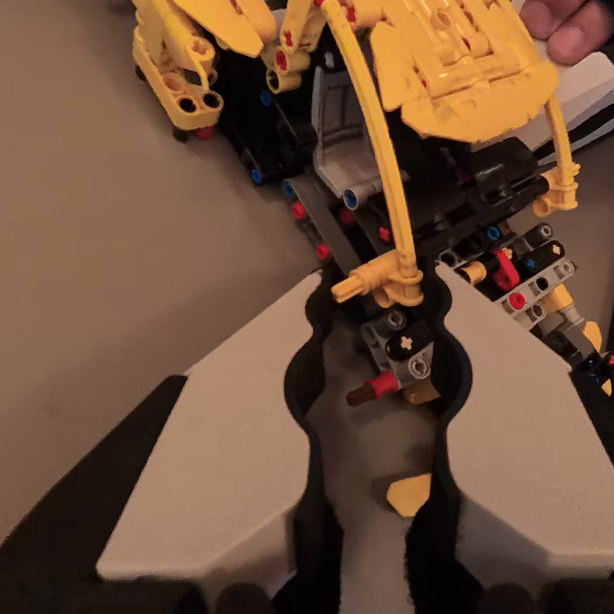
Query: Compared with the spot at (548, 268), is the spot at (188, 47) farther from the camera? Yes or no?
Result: No.
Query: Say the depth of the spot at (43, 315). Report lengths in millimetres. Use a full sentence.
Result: In camera coordinates, the spot at (43, 315) has a depth of 145 millimetres.
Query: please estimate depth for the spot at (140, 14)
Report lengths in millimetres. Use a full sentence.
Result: Relative to the camera, the spot at (140, 14) sits at a depth of 158 millimetres.
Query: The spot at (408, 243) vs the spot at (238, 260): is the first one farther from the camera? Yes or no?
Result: No.
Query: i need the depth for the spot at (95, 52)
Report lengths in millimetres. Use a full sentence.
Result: From the viewpoint of this photo, the spot at (95, 52) is 178 millimetres away.
